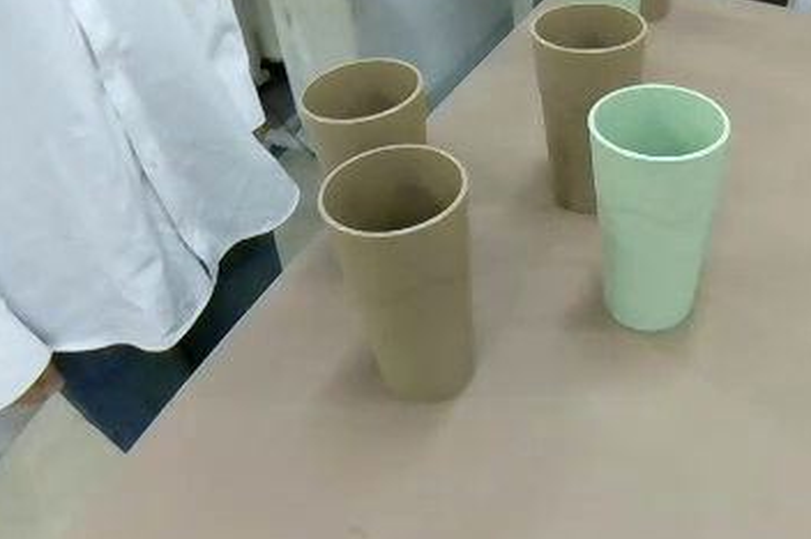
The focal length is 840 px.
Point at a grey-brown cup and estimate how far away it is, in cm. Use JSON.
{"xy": [390, 206], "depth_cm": 52.3}
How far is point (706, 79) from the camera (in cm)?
84.0
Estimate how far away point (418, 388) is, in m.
0.563
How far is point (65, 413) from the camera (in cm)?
177.5
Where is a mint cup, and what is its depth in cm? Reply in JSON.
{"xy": [662, 213], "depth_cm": 51.1}
